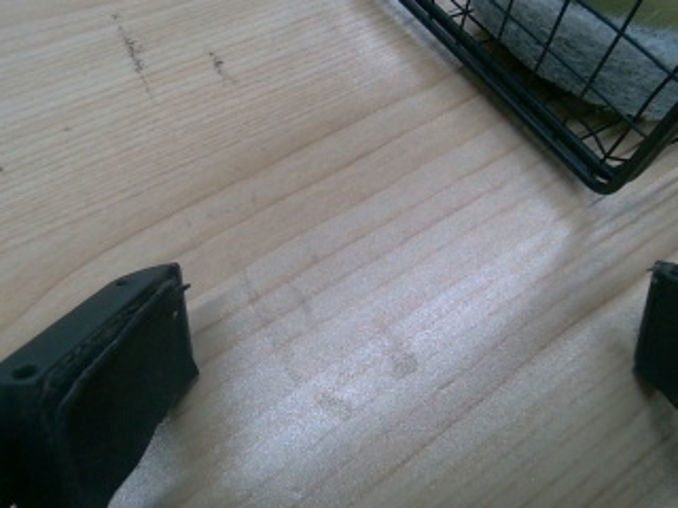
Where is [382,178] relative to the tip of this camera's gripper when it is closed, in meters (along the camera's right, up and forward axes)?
(-0.005, 0.026, 0.007)

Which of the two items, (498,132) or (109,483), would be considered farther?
(498,132)

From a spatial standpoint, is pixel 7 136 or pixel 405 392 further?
pixel 7 136

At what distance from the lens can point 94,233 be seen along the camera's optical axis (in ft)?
0.373

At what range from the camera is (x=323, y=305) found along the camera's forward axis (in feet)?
0.341

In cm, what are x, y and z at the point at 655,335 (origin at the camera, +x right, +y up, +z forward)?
(5.8, -1.5, 8.0)

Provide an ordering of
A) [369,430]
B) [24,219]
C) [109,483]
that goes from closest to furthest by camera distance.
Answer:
[109,483] < [369,430] < [24,219]

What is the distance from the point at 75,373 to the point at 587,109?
0.444ft

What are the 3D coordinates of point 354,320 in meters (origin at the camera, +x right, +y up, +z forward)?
(0.004, -0.015, 0.102)

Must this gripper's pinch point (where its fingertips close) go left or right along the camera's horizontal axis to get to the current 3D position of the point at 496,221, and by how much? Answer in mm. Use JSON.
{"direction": "right", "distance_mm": 23}

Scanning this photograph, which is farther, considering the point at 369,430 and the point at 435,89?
the point at 435,89

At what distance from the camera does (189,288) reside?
0.107 metres

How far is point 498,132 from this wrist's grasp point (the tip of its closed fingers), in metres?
0.050

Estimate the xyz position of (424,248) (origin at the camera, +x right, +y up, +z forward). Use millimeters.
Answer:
(21, 1, 109)

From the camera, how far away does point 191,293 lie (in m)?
0.107

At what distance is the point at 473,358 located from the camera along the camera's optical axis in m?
0.097

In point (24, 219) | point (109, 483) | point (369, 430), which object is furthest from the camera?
point (24, 219)

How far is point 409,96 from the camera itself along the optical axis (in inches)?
5.16

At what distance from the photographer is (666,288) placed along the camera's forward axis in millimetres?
76

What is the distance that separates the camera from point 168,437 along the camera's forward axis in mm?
93

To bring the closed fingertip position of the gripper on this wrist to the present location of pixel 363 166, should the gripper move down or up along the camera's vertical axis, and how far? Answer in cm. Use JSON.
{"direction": "up", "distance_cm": 3.0}

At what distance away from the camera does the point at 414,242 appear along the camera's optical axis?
0.361 feet

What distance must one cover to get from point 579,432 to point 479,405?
0.067 ft

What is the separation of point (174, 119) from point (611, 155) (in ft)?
0.389

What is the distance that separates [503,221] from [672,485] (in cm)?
6.4

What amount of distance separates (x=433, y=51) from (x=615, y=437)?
114 mm

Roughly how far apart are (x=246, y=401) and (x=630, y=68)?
116mm
